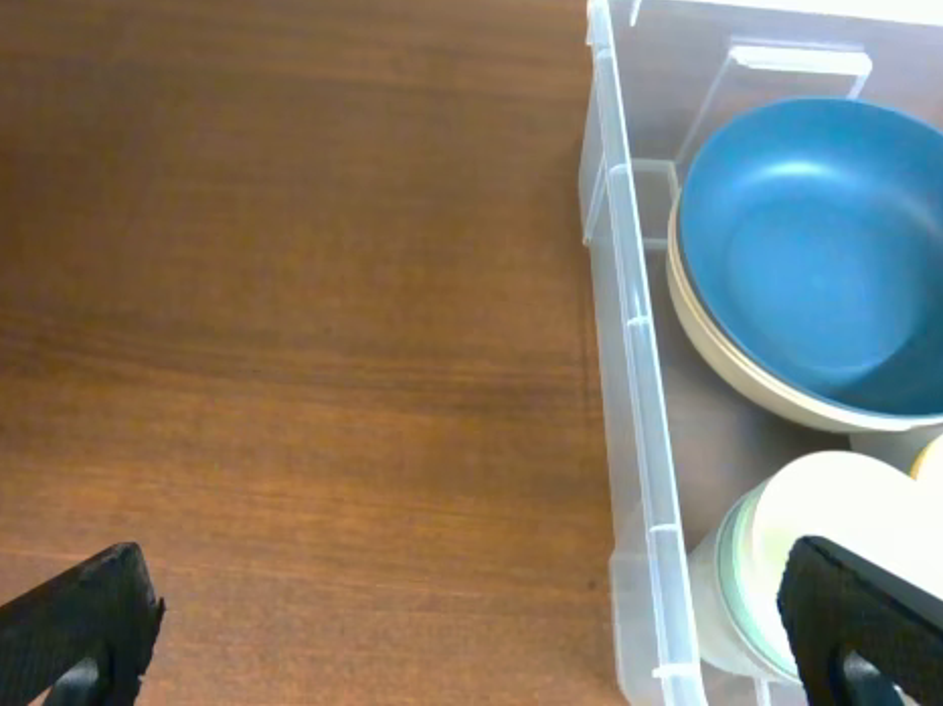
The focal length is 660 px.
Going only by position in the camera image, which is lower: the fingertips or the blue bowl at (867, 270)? the fingertips
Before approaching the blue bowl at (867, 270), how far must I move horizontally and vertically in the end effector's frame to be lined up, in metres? right 0.242 m, down 0.065 m
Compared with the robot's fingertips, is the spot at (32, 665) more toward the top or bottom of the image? bottom
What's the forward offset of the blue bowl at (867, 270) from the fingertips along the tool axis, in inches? ~12.4 in
